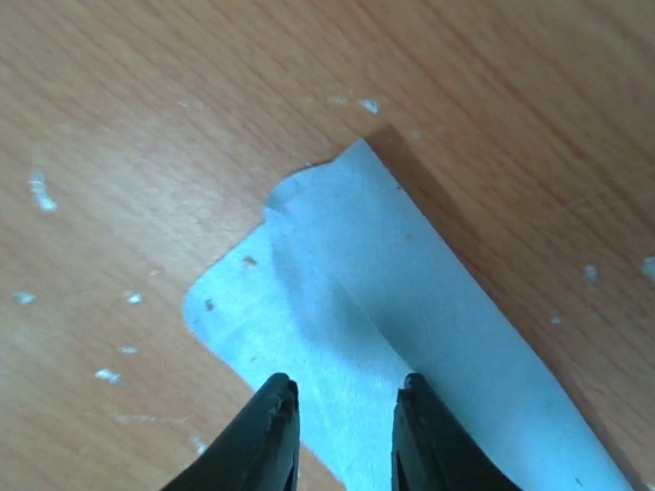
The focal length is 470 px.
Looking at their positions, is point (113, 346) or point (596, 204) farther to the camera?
point (113, 346)

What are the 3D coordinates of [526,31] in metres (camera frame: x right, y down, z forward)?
(0.037, -0.039, 0.083)

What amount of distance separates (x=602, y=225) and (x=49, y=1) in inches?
4.90

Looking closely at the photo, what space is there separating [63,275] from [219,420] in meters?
0.056

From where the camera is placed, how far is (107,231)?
0.376 feet

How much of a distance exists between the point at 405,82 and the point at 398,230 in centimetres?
2.9

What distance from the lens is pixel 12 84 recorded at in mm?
106

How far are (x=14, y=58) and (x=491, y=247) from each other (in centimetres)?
11.3

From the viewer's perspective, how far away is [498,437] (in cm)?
10.6

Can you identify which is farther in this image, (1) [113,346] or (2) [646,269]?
(1) [113,346]

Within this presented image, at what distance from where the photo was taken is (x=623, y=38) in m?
0.081

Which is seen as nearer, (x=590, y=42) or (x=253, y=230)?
(x=590, y=42)

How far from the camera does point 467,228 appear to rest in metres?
0.097

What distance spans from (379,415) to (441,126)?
2.72 inches

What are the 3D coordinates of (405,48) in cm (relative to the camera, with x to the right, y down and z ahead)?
(1.5, -3.8, 8.8)

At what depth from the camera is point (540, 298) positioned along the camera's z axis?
9.9 centimetres

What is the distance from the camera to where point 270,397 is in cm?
8.0

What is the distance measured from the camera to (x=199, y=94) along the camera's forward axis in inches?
3.89

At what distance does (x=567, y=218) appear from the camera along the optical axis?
0.093 metres

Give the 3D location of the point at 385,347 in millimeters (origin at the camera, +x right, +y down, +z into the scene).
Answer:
(13, 23, 106)

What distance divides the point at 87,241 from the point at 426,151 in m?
0.085
